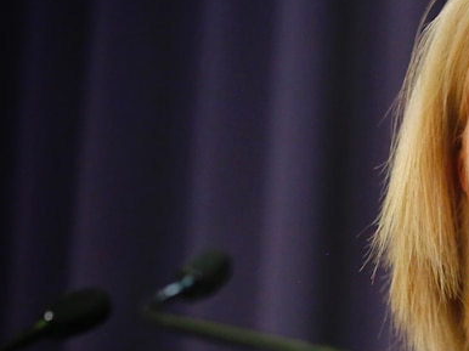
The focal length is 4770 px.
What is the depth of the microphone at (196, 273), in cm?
248.0
